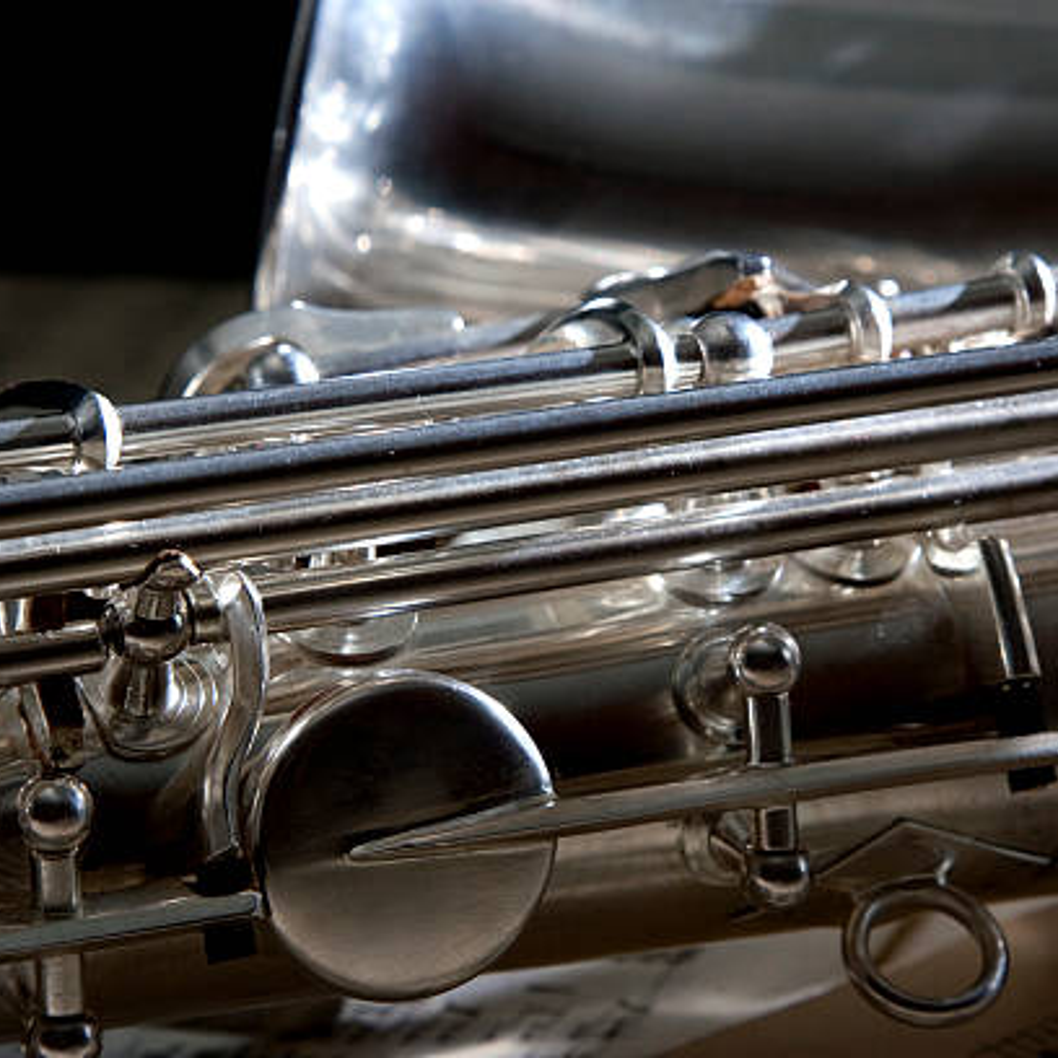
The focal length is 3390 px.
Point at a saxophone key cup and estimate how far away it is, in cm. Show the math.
Pixel: (382, 797)
Endpoints: (374, 997), (418, 672)
Span in the image = √((418 − 374)² + (997 − 672)²) = 328 px
Actual span ≈ 3.2 cm
Depth = focal length × actual span ÷ span in the image = 3390 × 3.2 ÷ 328 = 33.1 cm
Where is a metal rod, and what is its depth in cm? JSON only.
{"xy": [758, 530], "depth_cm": 35.1}
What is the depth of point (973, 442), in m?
0.353
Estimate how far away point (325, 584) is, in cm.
34.4
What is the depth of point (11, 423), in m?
0.350
